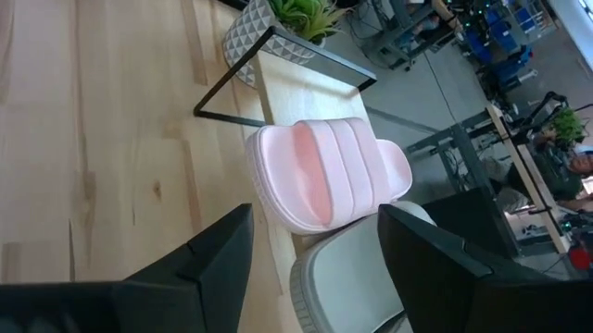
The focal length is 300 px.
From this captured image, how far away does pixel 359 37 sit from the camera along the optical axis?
3230 millimetres

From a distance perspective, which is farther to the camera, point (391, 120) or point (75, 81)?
point (391, 120)

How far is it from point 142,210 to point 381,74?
3.287 meters

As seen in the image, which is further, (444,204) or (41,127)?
(444,204)

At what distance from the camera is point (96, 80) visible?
1.149ft

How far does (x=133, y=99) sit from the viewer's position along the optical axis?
0.372m

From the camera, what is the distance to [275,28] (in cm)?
31.3

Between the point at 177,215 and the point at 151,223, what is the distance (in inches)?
1.22

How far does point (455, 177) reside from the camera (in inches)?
114.48

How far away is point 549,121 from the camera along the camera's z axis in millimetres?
2403

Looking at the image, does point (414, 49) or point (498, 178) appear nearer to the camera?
point (498, 178)

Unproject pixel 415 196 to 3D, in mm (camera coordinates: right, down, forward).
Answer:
(1053, 283, 2631)

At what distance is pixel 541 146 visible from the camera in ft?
8.283

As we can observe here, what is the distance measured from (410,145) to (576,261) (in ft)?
5.663

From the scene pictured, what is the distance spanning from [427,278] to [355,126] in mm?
222

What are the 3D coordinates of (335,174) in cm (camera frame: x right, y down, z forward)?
(3.4, 0.8, 25.3)

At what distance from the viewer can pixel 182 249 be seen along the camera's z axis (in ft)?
0.238

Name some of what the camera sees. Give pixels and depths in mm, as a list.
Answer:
- shelved pink slide (324, 176): 251 mm
